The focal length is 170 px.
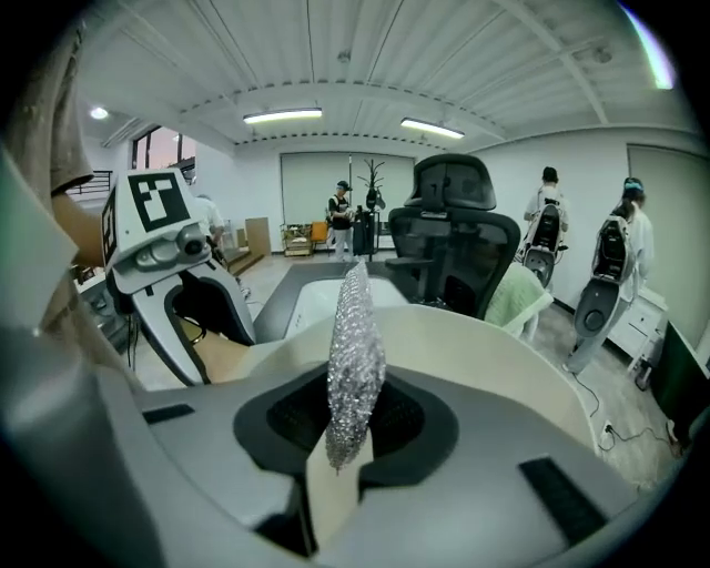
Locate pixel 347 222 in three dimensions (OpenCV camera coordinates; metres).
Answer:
(-0.106, -0.883, 2.504)

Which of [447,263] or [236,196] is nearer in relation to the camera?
[447,263]

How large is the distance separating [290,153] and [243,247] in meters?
2.584

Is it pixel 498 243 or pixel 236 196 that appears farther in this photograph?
pixel 236 196

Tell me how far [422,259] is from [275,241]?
14.023ft

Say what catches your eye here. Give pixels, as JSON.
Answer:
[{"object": "scrubber", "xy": [356, 365]}]

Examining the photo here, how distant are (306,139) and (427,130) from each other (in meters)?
2.702

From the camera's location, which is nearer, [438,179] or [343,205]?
[438,179]

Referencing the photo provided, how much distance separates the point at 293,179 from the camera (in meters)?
3.550

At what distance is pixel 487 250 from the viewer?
0.446 meters

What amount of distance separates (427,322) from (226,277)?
10.39 inches

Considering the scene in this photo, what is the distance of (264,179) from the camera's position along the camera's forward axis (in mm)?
3363

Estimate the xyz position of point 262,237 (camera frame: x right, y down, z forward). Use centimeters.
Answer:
(-229.3, -102.9, 377.8)

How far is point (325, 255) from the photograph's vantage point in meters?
3.855

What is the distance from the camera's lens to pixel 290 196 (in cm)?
369.8

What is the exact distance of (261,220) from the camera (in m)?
3.632

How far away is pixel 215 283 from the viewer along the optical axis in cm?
14.5

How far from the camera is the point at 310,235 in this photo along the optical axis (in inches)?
150.04
